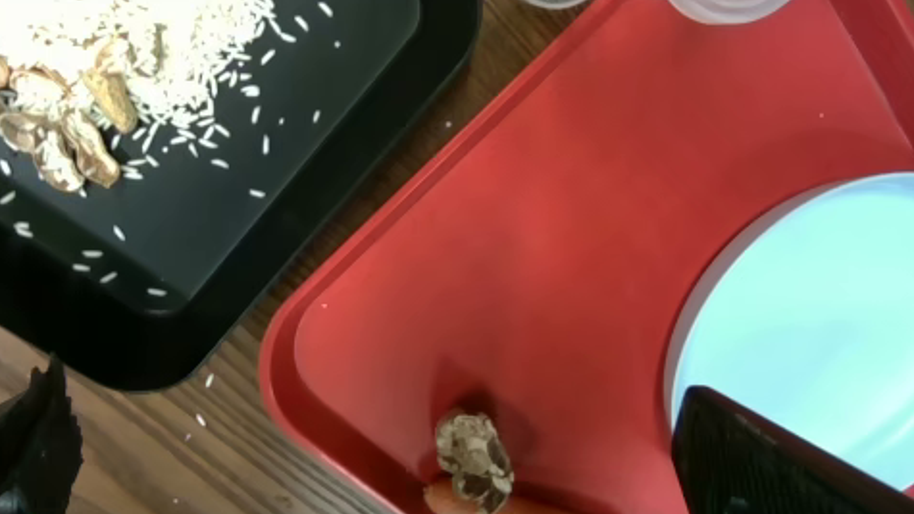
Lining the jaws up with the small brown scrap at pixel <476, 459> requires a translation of 1.7in to the right and 5.9in down.
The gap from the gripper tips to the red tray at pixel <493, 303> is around 7.3in.
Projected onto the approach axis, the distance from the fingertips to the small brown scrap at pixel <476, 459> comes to 4.8in.
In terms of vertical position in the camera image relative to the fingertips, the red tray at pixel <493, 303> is further up.
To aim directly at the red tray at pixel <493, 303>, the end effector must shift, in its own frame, down.
